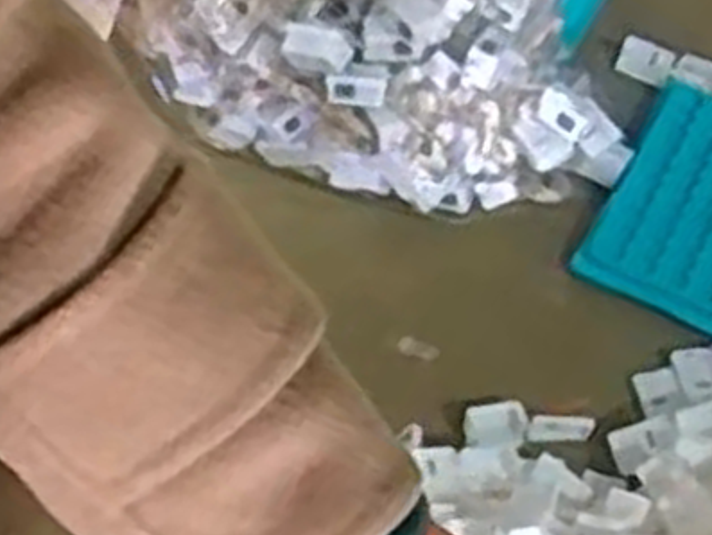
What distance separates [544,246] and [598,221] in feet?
0.090

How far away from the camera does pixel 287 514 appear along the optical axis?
0.358 metres

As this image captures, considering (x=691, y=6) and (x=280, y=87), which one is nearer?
(x=280, y=87)

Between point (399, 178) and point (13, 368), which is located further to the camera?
point (399, 178)

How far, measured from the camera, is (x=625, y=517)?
542 mm

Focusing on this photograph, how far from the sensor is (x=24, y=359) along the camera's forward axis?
0.339 metres

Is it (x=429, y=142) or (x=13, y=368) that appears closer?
(x=13, y=368)

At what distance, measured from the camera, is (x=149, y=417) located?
1.124 ft

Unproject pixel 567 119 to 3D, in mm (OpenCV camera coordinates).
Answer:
(96, -67, 646)

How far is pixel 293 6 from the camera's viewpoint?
0.619 m

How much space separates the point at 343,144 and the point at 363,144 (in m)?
0.011

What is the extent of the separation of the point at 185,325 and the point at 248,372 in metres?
0.020

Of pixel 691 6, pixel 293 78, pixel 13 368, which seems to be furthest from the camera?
pixel 691 6

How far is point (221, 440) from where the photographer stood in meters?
0.352

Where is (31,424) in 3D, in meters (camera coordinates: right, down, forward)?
(-0.079, 0.038, 0.346)

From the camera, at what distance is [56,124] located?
1.118 feet

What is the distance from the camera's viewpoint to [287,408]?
35.9cm

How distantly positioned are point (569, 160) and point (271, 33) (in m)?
0.154

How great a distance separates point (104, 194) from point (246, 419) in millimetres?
65

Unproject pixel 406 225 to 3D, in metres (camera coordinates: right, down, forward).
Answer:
(0.024, -0.020, 0.669)

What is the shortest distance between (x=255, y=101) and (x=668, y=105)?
0.210 metres

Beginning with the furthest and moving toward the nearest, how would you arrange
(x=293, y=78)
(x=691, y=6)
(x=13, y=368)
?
(x=691, y=6) > (x=293, y=78) > (x=13, y=368)

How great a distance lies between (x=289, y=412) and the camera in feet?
1.177
